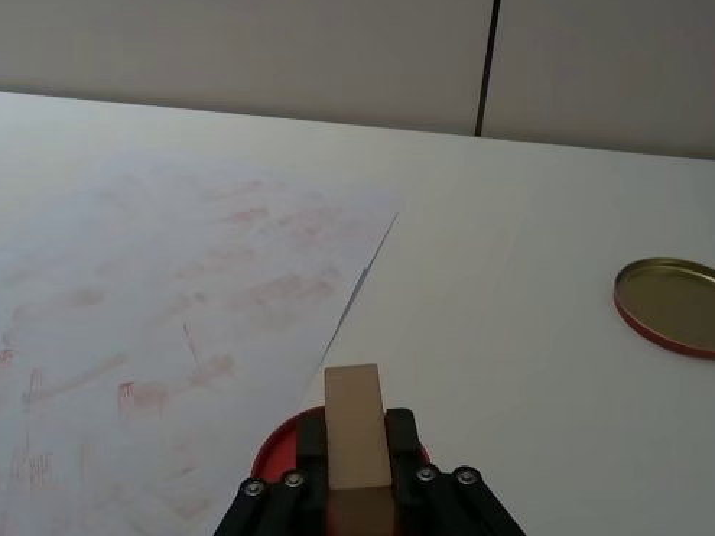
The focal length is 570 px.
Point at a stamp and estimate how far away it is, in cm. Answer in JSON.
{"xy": [356, 444], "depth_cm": 16.4}
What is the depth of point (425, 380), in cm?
24.3
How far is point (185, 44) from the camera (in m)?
0.427
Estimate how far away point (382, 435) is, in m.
0.165
